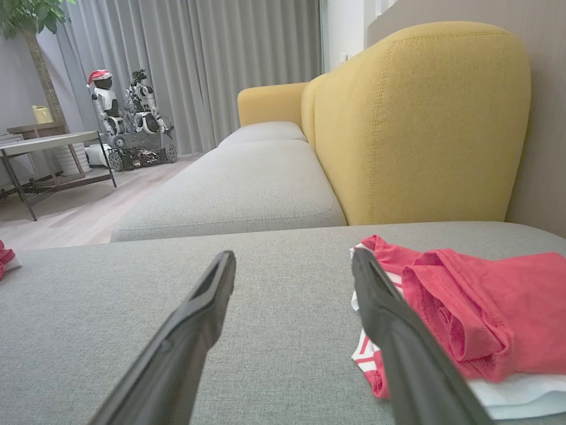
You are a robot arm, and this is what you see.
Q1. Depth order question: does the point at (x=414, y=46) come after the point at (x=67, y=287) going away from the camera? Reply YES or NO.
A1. YES

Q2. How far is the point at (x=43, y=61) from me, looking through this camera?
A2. 2.98 meters

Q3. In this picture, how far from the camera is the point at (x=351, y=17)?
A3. 1.95 meters

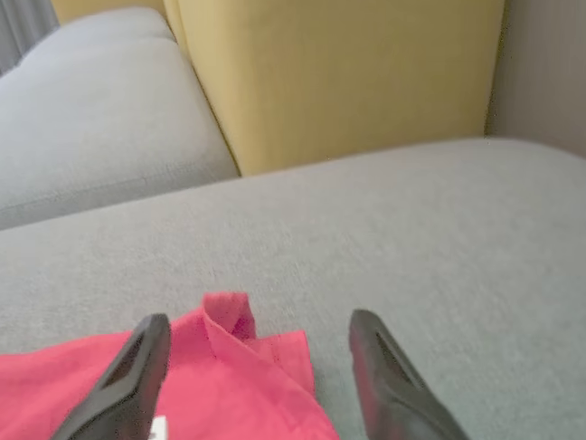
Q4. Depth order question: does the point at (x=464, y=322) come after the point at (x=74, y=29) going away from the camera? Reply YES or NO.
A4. NO

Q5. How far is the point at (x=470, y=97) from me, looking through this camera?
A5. 0.57 meters

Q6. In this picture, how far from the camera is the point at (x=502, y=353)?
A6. 0.21 meters

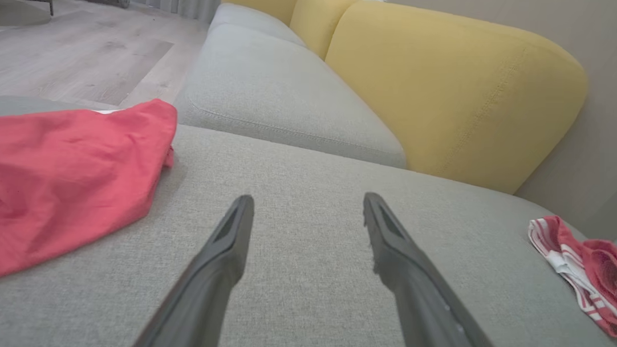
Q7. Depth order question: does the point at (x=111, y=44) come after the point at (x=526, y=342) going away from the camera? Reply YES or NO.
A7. YES

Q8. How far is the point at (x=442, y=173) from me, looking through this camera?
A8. 0.69 meters

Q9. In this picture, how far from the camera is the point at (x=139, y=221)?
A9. 0.21 meters

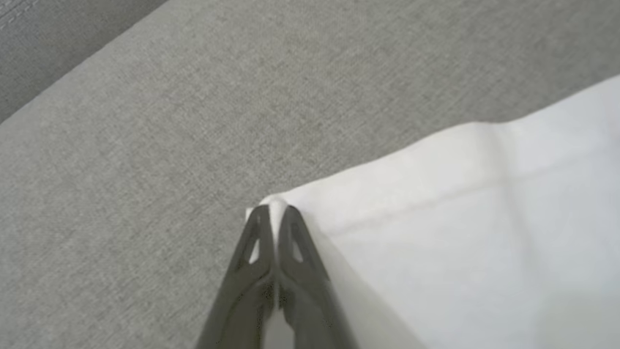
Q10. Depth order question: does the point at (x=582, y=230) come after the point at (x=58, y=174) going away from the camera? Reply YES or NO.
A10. NO

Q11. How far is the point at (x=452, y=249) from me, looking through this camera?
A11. 0.09 meters

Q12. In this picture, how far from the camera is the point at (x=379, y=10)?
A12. 0.13 meters

